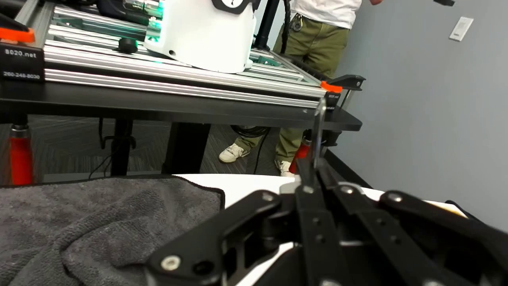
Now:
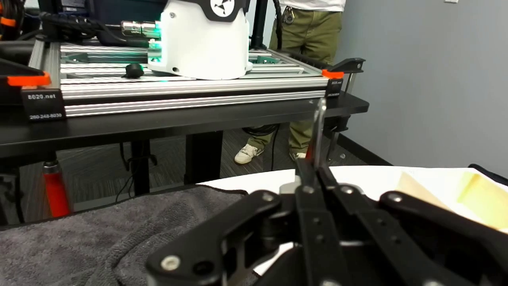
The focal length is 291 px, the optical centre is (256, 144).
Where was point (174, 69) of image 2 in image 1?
[171, 52]
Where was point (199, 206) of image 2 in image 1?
[171, 198]
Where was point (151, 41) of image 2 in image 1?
[152, 19]
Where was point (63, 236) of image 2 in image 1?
[16, 206]
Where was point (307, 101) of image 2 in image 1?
[301, 110]
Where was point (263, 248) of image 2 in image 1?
on the gripper
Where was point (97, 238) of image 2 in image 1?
[53, 215]
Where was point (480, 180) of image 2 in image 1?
hidden
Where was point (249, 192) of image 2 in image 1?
[226, 192]
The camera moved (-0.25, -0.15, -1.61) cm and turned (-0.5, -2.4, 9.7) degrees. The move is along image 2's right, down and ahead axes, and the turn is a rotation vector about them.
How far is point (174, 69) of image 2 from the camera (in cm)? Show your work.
In image 1: (171, 52)
Lens distortion: small
Corrected for the turn = (171, 52) rotated by (0.5, 2.4, -9.7) degrees = (170, 65)
Shift in x = 170 - 174 = -4 px, too small to triangulate
Depth: about 44.9 cm
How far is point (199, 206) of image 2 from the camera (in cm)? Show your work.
In image 1: (171, 198)
Lens distortion: small
Corrected for the turn = (171, 198) rotated by (0.5, 2.4, -9.7) degrees = (194, 207)
Shift in x = 194 - 199 = -5 px, too small to triangulate
Depth: about 37.5 cm
